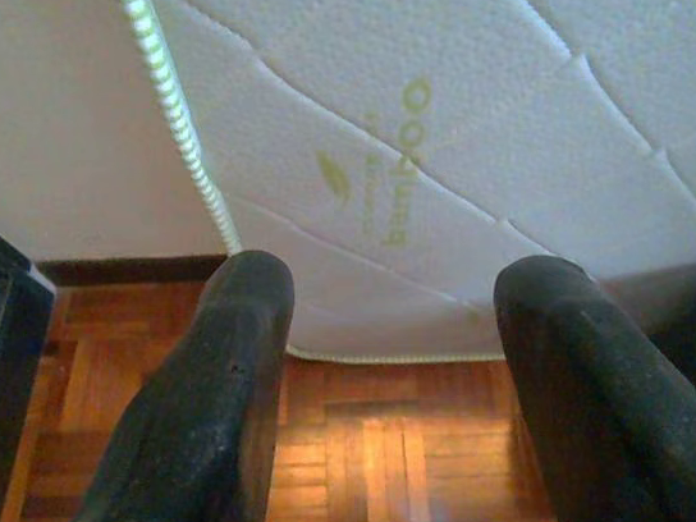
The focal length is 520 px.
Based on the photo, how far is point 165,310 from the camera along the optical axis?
29.89 inches

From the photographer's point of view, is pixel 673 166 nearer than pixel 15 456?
Yes

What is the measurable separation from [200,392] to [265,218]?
0.30 m

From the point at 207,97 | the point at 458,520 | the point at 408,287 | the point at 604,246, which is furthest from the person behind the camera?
the point at 458,520

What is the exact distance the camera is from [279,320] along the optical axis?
0.09 meters

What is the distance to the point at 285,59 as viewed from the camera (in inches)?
9.24

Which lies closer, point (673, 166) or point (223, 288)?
point (223, 288)

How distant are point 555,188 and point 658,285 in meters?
0.23

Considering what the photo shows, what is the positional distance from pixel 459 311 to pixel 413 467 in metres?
0.25

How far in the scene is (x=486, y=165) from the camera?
1.017 ft

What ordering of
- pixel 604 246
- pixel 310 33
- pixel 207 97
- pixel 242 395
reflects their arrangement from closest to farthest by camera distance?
1. pixel 242 395
2. pixel 310 33
3. pixel 207 97
4. pixel 604 246

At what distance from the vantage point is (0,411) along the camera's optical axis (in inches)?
25.84

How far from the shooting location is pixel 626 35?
0.23 m

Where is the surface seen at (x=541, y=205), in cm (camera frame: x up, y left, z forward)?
(3.8, -13.3, 35.2)

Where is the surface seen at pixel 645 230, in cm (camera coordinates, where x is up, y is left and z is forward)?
(2.3, -22.7, 39.0)

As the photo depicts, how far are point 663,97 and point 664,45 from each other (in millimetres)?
38

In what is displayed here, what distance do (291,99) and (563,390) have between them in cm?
21.6

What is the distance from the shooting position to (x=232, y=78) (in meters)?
0.24

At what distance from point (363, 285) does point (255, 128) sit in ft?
0.71

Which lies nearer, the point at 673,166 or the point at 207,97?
the point at 207,97

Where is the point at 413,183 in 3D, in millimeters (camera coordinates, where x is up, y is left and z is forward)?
(48, -41, 324)

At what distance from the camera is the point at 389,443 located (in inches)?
26.37

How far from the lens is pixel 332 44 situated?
228 millimetres
